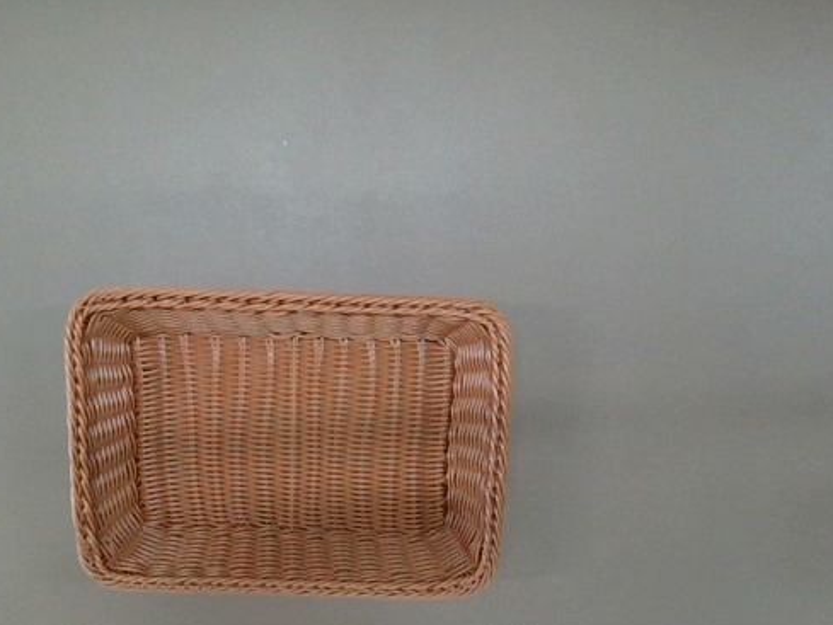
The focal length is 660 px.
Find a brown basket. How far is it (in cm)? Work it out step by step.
Location: (283, 302)
Edges: (69, 436), (506, 451)
Size in the image = sqrt((506 - 69)^2 + (451 - 436)^2) = 437 px
Actual size ≈ 34.1 cm
Distance = focal length * actual size / size in the image = 660 * 34.1 / 437 = 51.5 cm
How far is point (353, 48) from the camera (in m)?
0.520
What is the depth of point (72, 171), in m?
0.533
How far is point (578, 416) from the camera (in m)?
0.571
